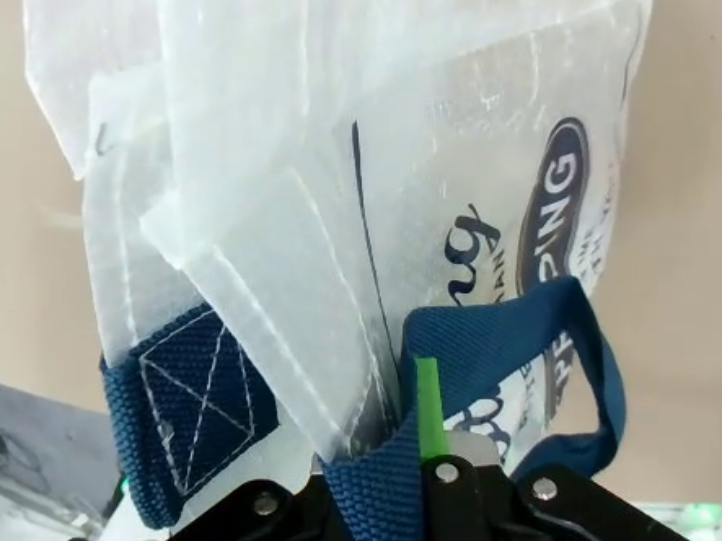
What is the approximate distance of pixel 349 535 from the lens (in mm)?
89

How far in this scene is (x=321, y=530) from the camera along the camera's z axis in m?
0.09

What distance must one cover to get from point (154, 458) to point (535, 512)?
2.74 inches

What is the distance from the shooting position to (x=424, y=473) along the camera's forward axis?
0.10 metres

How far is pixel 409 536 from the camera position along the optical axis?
8.8cm

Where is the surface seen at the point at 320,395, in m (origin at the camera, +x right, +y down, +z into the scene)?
(-0.007, 0.022, 0.101)

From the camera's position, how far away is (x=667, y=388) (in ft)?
1.21

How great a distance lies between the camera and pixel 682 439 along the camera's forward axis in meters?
0.39

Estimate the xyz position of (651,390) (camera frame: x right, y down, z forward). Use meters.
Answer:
(0.201, 0.082, 0.374)

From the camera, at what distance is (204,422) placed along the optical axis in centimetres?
11.1

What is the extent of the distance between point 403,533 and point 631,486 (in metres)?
0.41

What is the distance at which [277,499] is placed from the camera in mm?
95

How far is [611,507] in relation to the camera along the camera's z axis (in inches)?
3.63

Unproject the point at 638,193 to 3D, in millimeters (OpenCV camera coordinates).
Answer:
(160, -45, 317)
